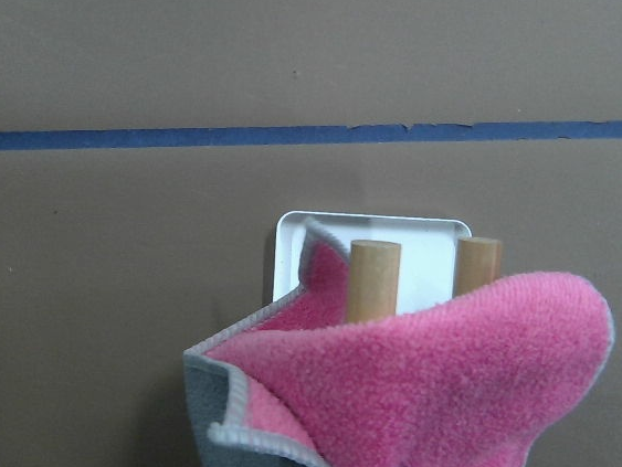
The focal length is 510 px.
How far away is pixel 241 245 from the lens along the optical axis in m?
0.28

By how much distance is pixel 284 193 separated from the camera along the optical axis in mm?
283

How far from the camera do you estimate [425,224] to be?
0.934ft

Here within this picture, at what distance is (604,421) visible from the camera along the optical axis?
296mm

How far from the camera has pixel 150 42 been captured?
10.86 inches

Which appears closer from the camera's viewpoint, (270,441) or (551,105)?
(270,441)

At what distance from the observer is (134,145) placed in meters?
0.28

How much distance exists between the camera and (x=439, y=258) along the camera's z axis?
28.6 centimetres

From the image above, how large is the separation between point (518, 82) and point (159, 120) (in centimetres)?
19.8

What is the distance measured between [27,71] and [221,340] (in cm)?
19.7

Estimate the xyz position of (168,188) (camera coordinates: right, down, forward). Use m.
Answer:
(-0.078, -0.025, 0.282)

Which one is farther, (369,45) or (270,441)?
(369,45)

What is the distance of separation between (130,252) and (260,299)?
0.247ft

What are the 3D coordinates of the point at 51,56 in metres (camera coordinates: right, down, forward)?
(-0.138, -0.094, 0.276)

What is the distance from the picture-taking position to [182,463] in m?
0.29

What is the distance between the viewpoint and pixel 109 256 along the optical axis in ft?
0.93

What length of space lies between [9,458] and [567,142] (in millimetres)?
359

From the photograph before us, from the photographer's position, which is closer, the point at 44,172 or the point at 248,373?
the point at 248,373

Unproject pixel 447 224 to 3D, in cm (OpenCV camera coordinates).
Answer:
(7.6, -0.5, 28.5)

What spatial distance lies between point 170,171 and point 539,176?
0.20 metres

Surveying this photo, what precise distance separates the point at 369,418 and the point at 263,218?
166mm
